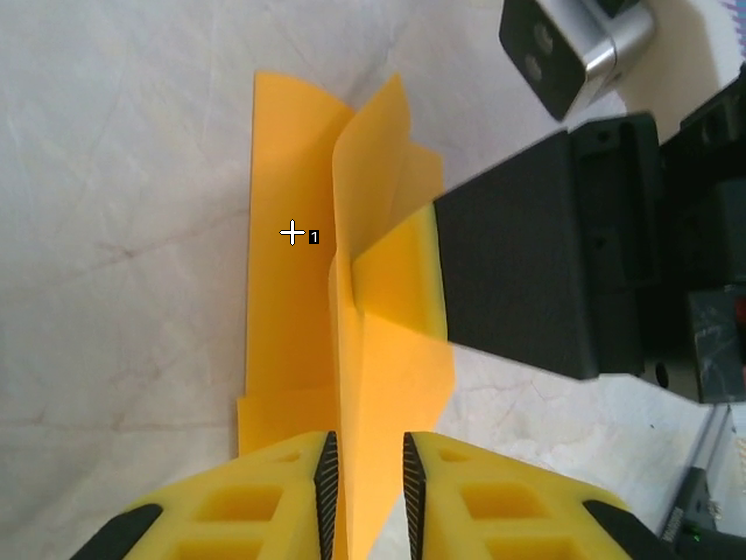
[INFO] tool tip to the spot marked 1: 7 centimetres
